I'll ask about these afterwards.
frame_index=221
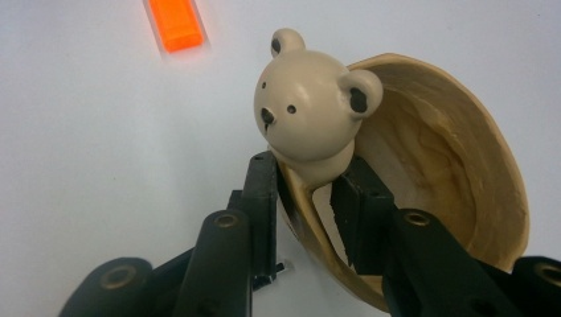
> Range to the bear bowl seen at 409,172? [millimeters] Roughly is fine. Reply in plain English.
From where the picture was taken, the bear bowl seen at 409,172 is about 118 millimetres away.
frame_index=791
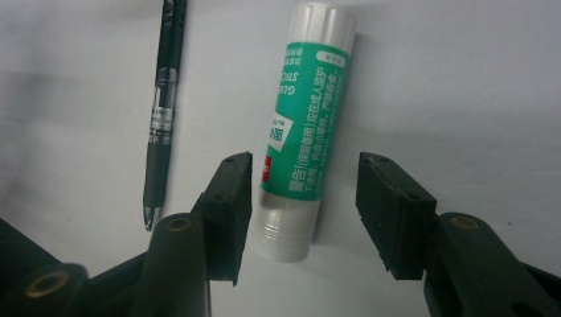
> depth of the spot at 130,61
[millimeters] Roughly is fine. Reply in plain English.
Looking through the camera, the spot at 130,61 is about 190 millimetres away.
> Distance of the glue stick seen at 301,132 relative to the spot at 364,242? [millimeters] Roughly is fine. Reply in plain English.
The actual distance between the spot at 364,242 and the glue stick seen at 301,132 is close to 53 millimetres.
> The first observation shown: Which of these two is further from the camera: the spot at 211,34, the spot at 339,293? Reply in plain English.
In terms of distance to the camera, between the spot at 211,34 and the spot at 339,293 the larger belongs to the spot at 211,34.
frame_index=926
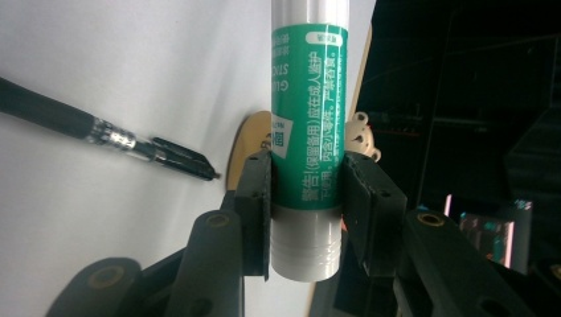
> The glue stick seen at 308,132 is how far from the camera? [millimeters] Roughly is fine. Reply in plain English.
The distance between the camera and the glue stick seen at 308,132 comes out to 78 millimetres.
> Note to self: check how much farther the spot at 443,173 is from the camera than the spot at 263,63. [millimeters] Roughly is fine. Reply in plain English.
Measured from the camera, the spot at 443,173 sits behind the spot at 263,63 by 1473 millimetres.
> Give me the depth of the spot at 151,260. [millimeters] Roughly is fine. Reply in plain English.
The scene depth at the spot at 151,260 is 173 millimetres.
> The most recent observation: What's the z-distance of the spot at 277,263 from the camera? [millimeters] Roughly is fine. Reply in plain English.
Seen from the camera, the spot at 277,263 lies at a depth of 90 millimetres.
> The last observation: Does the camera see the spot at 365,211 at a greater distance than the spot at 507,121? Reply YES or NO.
NO
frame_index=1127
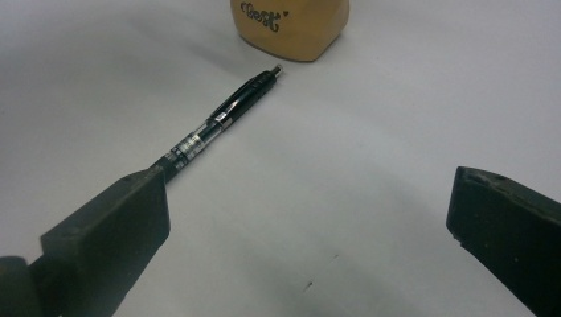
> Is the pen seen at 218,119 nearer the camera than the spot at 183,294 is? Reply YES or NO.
NO
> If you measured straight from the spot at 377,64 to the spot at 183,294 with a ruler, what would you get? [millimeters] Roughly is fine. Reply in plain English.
The straight-line distance between the spot at 377,64 and the spot at 183,294 is 184 millimetres.
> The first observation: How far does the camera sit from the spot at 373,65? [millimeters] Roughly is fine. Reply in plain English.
The distance between the camera and the spot at 373,65 comes out to 80 millimetres.
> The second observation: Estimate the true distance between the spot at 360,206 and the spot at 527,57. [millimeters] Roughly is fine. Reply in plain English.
As the crow flies, the spot at 360,206 to the spot at 527,57 is 71 millimetres.
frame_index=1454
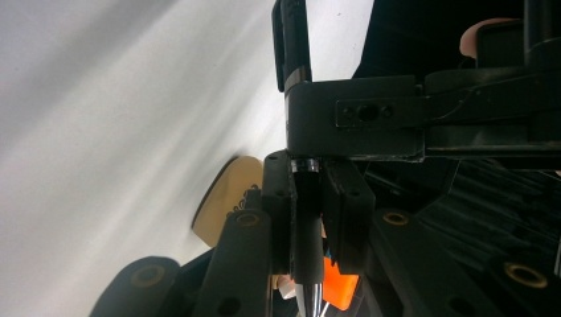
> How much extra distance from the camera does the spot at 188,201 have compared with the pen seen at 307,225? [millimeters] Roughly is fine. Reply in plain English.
Depth-wise, the spot at 188,201 exceeds the pen seen at 307,225 by 115 millimetres.
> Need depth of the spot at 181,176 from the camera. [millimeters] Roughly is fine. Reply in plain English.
The image puts the spot at 181,176 at a depth of 182 millimetres.
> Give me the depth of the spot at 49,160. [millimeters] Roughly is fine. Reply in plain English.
The scene depth at the spot at 49,160 is 102 millimetres.
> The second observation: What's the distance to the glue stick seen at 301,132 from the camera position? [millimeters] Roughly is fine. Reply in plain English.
Looking through the camera, the glue stick seen at 301,132 is about 104 millimetres away.
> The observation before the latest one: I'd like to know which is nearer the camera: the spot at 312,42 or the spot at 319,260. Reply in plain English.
For the spot at 312,42 versus the spot at 319,260, closer to the camera is the spot at 319,260.
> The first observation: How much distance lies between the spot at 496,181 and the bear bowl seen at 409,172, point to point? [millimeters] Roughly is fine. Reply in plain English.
The vector from the spot at 496,181 to the bear bowl seen at 409,172 has a length of 41 millimetres.
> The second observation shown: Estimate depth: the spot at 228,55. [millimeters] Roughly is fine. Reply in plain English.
Relative to the camera, the spot at 228,55 sits at a depth of 149 millimetres.
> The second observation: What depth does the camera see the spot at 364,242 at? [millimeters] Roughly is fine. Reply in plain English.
The spot at 364,242 sits 118 millimetres from the camera.
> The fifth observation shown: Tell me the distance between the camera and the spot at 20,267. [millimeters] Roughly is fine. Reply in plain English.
From the look of it, the spot at 20,267 is 111 millimetres from the camera.
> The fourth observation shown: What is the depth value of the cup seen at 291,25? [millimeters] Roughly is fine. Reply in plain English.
From where the picture was taken, the cup seen at 291,25 is about 179 millimetres away.
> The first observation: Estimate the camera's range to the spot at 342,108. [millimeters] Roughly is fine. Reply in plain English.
The image puts the spot at 342,108 at a depth of 70 millimetres.
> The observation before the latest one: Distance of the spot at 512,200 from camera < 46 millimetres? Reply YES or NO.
NO
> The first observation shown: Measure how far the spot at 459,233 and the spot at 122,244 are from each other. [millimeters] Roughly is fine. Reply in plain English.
The real-world distance between the spot at 459,233 and the spot at 122,244 is approximately 150 millimetres.
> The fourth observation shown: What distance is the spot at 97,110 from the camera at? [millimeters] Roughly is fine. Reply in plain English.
The spot at 97,110 is at a depth of 194 millimetres.
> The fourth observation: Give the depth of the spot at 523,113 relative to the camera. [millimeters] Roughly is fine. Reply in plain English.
The estimated depth of the spot at 523,113 from the camera is 171 millimetres.
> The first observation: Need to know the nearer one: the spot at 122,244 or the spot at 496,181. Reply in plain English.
Comparing the spot at 122,244 with the spot at 496,181, the nearer to the camera is the spot at 496,181.
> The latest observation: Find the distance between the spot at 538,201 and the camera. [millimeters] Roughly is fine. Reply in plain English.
In camera coordinates, the spot at 538,201 has a depth of 2333 millimetres.
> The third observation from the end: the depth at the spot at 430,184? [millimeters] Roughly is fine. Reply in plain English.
From the lens, the spot at 430,184 is about 1701 millimetres away.
